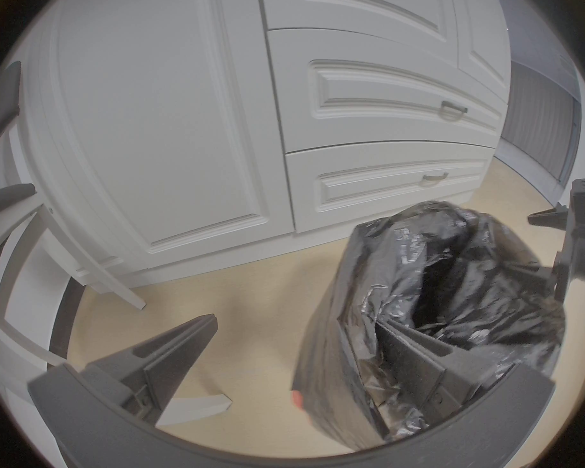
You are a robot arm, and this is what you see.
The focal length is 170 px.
Say the depth of point (419, 163).
A) 20 inches B) 8 inches C) 13 inches D) 5 inches
Answer:
C
farther from camera: point (402, 154) or point (149, 298)?
A) point (149, 298) B) point (402, 154)
Answer:
A
Report the point-to-point distance between point (287, 232) and point (402, 154).
A) 20 inches B) 12 inches
Answer:
B
What's the camera's distance to point (385, 188)?
A) 54 inches B) 27 inches C) 14 inches D) 7 inches
Answer:
C
does the camera sit more than 30 inches from point (287, 232)
A) Yes B) No
Answer:
B
